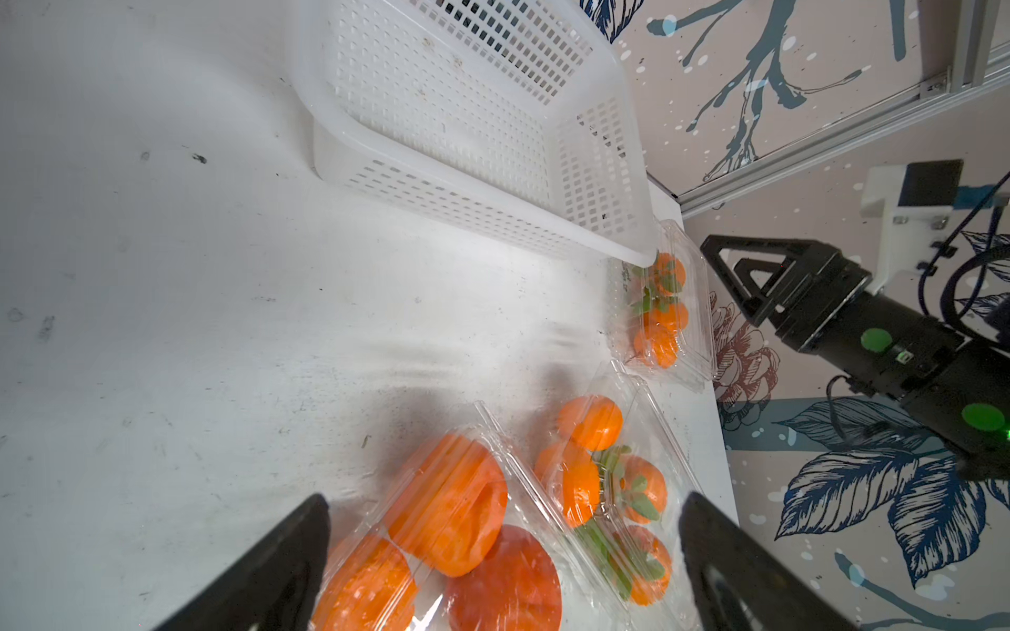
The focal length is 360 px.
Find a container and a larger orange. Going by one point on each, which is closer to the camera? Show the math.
Container: pixel (468, 101), depth ≈ 38.1 cm
Larger orange: pixel (443, 520), depth ≈ 19.9 cm
Depths: 19.9 < 38.1
Closer to the camera: larger orange
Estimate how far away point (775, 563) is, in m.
0.070
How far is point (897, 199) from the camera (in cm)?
24.7
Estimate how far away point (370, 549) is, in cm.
19.2
